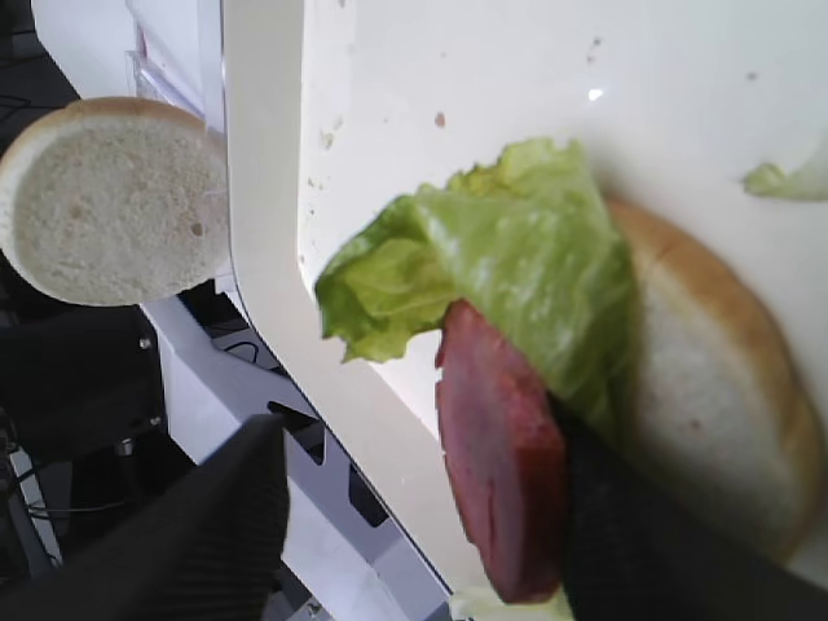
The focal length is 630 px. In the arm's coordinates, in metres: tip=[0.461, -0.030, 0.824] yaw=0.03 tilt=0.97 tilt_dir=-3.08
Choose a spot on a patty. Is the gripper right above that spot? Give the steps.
Patty: pixel (498, 479)
Where the gripper would land: (465, 444)
Gap right in the image: about 0.014 m
Gap up in the image: about 0.003 m
Image right, in the arm's axes = (cos(yaw), sin(yaw)) = (cos(0.03), sin(0.03)) = (1.000, 0.030)
Image up, in the arm's axes = (-sin(yaw), cos(yaw)) = (-0.030, 1.000)
Move = gap right * image right + gap up * image up = 0.014 * (1.000, 0.030) + 0.003 * (-0.030, 1.000) = (0.014, 0.003) m
Target = tip + move = (0.461, -0.030) + (0.014, 0.003) = (0.475, -0.027) m
Distance to move = sqrt(0.014^2 + 0.003^2) = 0.014 m
Lined up (within 0.02 m)? 0.014 < 0.02, so yes
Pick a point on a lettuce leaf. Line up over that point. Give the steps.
Lettuce leaf: pixel (503, 272)
Where the gripper would land: (465, 444)
Gap right in the image: about 0.007 m
Gap up in the image: about 0.040 m
Image right, in the arm's axes = (cos(yaw), sin(yaw)) = (cos(0.03), sin(0.03)) = (1.000, 0.030)
Image up, in the arm's axes = (-sin(yaw), cos(yaw)) = (-0.030, 1.000)
Move = gap right * image right + gap up * image up = 0.007 * (1.000, 0.030) + 0.040 * (-0.030, 1.000) = (0.006, 0.040) m
Target = tip + move = (0.461, -0.030) + (0.006, 0.040) = (0.467, 0.010) m
Distance to move = sqrt(0.006^2 + 0.040^2) = 0.040 m
Lined up already (within 0.02 m)? 0.040 >= 0.02, so no
